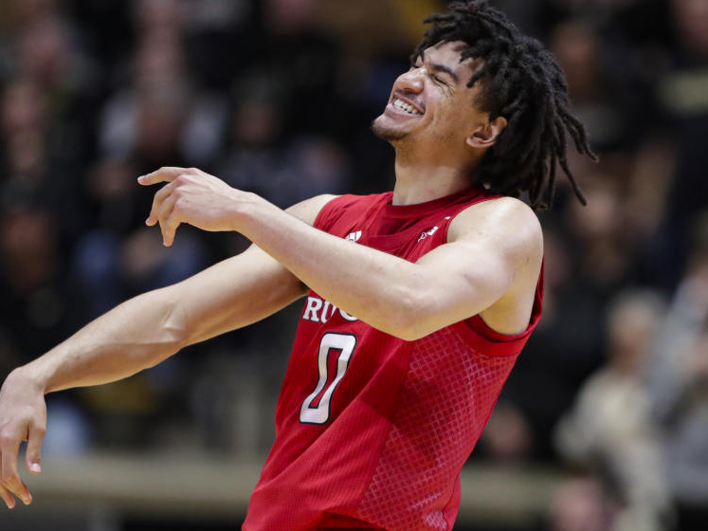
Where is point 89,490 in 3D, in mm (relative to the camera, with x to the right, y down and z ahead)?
(-1891, 1609, 18096)

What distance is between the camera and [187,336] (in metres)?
9.07

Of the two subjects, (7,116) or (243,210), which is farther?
(7,116)

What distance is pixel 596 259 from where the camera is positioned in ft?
61.7

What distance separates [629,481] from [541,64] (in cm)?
836

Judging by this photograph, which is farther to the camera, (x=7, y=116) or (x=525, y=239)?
(x=7, y=116)

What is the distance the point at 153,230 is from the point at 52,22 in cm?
539

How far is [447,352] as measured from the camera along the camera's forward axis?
830 cm

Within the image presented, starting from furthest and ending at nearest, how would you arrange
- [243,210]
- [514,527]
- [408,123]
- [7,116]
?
[7,116]
[514,527]
[408,123]
[243,210]

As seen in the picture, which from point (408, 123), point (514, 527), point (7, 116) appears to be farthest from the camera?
point (7, 116)

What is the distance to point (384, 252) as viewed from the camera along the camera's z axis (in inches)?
306

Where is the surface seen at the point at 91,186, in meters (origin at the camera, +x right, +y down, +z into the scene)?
(-2.27, -0.68, 21.84)

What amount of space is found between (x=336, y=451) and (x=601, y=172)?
11868 mm

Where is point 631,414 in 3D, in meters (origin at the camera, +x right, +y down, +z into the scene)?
(1.89, 1.01, 17.19)

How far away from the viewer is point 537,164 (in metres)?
9.05

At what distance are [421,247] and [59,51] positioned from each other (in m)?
16.2

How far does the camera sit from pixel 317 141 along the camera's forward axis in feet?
69.1

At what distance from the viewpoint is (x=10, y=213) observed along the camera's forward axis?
811 inches

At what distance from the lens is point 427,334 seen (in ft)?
25.6

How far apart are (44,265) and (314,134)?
8.97 ft

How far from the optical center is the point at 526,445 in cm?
1859

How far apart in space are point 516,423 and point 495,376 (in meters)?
10.0

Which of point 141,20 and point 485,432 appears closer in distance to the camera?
point 485,432
